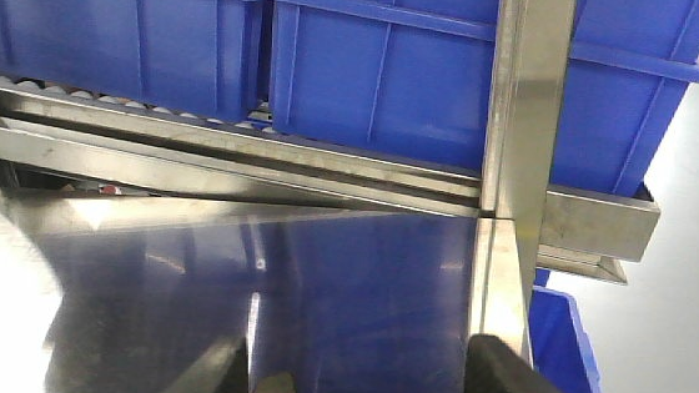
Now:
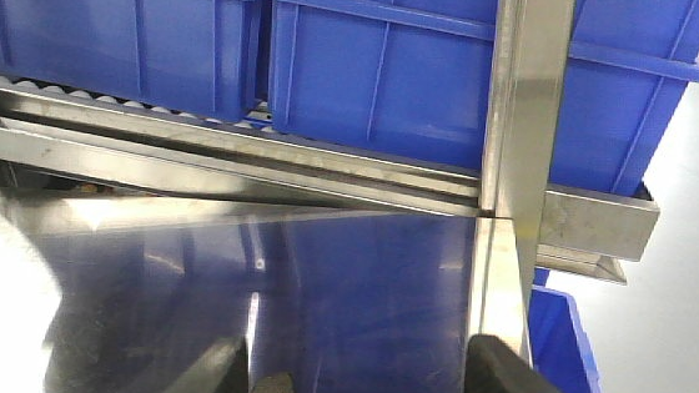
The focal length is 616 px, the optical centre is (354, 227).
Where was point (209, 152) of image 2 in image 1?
[209, 153]
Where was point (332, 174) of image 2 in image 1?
[333, 174]
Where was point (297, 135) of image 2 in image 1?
[298, 135]
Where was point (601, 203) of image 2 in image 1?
[601, 204]
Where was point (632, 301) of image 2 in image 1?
[633, 301]
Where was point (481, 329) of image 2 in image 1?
[481, 330]
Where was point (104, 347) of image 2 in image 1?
[105, 347]
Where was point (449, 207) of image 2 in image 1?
[450, 208]
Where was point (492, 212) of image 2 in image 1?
[493, 213]
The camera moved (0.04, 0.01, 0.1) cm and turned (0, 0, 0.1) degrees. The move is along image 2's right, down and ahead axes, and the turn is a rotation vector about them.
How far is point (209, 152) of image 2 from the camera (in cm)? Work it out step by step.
In image 1: (209, 153)
Lens distortion: small
Without the rotation = (209, 153) rotated by (0, 0, -0.1) degrees = (209, 153)
Shift in y = 153 - 152 = 1 px, too small to triangulate
Depth: about 73.9 cm
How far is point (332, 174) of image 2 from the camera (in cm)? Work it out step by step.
In image 1: (333, 174)
Lens distortion: small
Without the rotation = (333, 174) rotated by (0, 0, -0.1) degrees = (333, 174)
Shift in x = 333 - 332 = 1 px, too small to triangulate
Depth: about 72.5 cm
